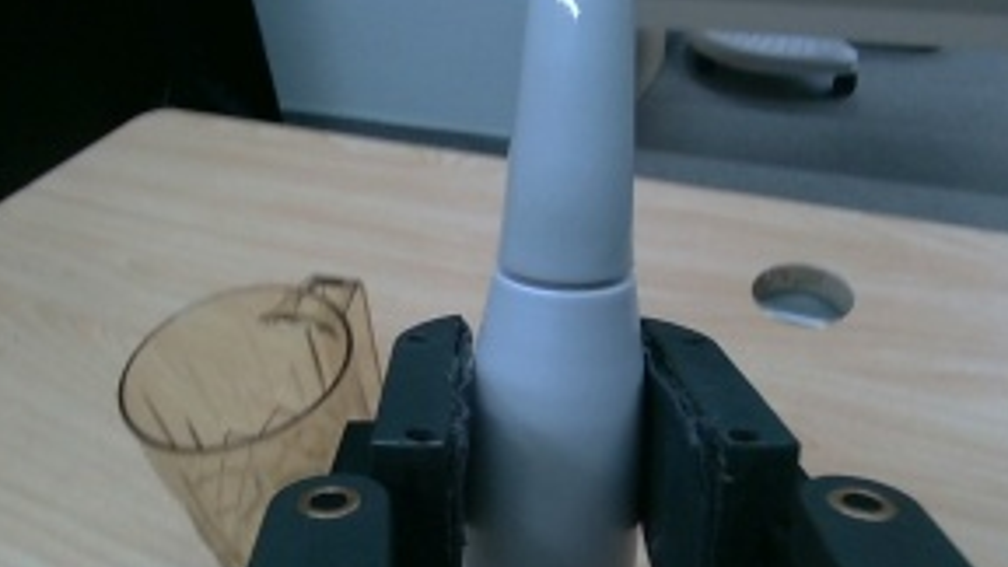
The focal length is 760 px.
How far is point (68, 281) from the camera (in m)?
0.473
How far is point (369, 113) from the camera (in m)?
1.662
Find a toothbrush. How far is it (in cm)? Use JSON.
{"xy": [558, 369], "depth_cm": 8.6}
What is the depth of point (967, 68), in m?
1.664
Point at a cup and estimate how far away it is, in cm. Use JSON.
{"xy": [239, 414], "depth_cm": 30.3}
